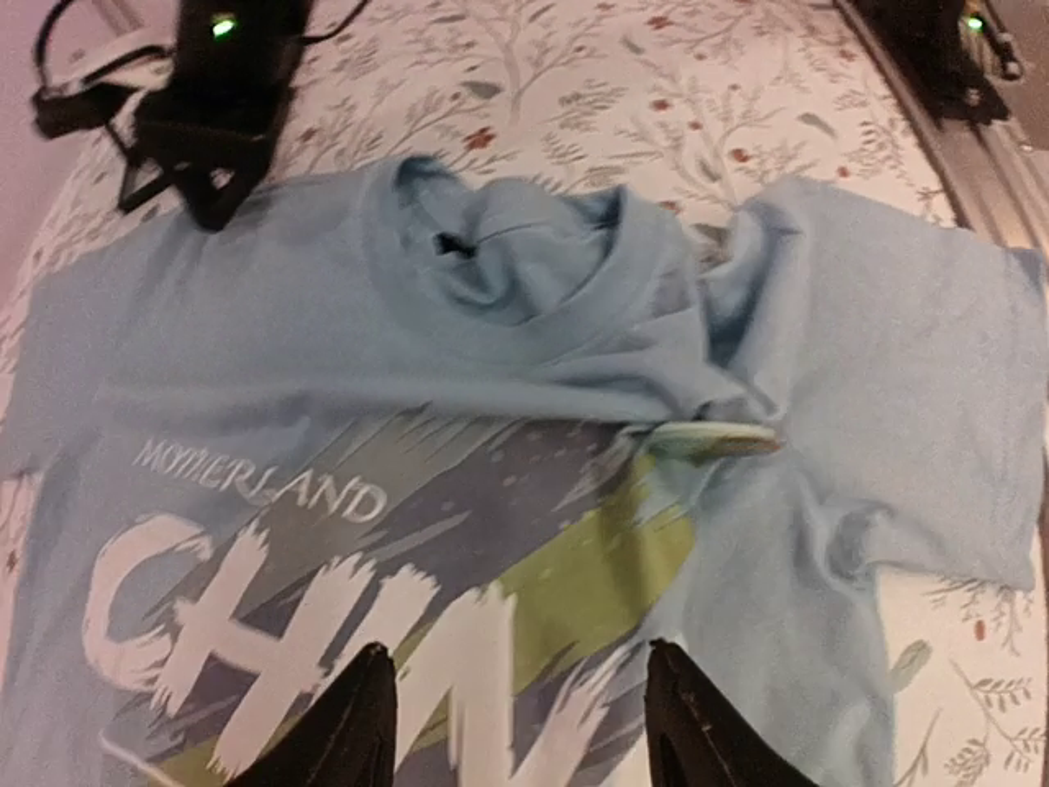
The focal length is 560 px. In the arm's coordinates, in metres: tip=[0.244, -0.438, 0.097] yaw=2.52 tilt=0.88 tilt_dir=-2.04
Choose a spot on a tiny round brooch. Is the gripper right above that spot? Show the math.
Tiny round brooch: pixel (717, 438)
Going straight down, the gripper lands at: (569, 646)
Gap right in the image ≈ 0.053 m
Gap up in the image ≈ 0.068 m
Image right, in the arm's axes = (cos(yaw), sin(yaw)) = (cos(2.52), sin(2.52)) = (-0.813, 0.582)
Image up, in the arm's axes = (-sin(yaw), cos(yaw)) = (-0.582, -0.813)
Move = gap right · image right + gap up · image up = 0.053 · (-0.813, 0.582) + 0.068 · (-0.582, -0.813) = (-0.083, -0.024) m
Goal = tip + move = (0.244, -0.438) + (-0.083, -0.024) = (0.161, -0.462) m
Distance to move = √((-0.083)² + (-0.024)²) = 0.086 m
Lined up (within 0.02 m)? 0.086 ≥ 0.02, so no
